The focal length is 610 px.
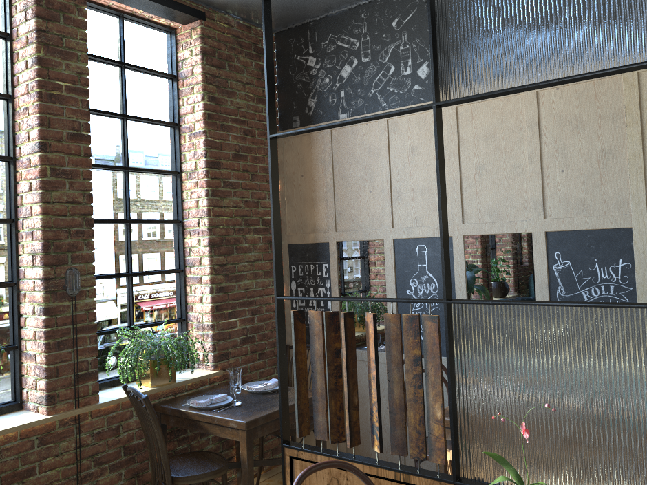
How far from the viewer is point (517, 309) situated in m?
1.97

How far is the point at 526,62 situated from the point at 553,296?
1.99 m

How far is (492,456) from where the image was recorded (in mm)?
1829

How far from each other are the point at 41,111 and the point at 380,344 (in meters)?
2.61

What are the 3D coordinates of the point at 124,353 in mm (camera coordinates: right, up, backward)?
(-1169, -656, -3500)

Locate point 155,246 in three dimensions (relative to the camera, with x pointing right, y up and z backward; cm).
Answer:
(-113, -3, -401)

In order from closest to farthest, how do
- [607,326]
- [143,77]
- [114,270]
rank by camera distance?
1. [607,326]
2. [114,270]
3. [143,77]

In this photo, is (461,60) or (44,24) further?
(44,24)

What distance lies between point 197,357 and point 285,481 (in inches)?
60.8

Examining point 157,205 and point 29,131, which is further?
point 157,205

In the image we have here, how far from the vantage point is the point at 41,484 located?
2985mm

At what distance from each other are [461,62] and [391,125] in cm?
210

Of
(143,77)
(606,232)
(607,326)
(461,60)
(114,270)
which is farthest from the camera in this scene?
(143,77)

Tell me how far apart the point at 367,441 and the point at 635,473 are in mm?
2674

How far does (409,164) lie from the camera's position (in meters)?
4.08

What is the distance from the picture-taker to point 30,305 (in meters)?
3.10

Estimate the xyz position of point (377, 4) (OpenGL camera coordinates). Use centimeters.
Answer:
(37, 165, -420)

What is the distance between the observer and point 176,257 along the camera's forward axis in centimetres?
416

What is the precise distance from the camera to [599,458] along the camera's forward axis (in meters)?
1.86

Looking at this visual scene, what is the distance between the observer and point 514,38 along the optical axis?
6.41ft

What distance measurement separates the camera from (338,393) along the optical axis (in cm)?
235

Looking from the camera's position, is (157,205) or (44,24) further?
(157,205)

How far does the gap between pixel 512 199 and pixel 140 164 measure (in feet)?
7.72
